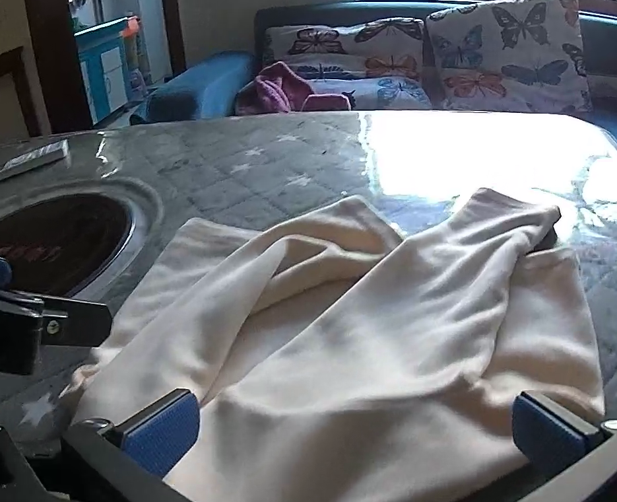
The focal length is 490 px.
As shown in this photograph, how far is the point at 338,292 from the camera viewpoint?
294mm

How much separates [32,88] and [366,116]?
2.404 metres

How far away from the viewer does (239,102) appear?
5.328 feet

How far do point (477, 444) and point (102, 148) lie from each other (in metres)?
0.633

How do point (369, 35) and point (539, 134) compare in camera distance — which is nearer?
point (539, 134)

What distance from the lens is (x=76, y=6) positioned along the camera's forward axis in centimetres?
326.8

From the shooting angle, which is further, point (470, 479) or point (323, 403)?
point (323, 403)

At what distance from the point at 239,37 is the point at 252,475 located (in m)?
2.128

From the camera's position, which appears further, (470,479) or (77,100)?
(77,100)

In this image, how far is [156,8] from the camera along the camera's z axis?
387.6 cm

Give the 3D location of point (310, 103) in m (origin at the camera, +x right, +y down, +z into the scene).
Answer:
(0.001, -0.470, 1.515)

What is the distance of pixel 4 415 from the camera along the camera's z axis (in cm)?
24.5

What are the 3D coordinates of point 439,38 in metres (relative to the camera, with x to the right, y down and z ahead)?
(0.478, -0.813, 1.691)

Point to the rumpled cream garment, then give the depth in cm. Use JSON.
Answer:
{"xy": [354, 333], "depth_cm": 25.3}

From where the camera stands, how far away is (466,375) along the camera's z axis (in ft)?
0.657

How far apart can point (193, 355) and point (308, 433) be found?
83 millimetres

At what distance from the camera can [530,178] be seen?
436mm

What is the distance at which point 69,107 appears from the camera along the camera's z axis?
8.107 feet
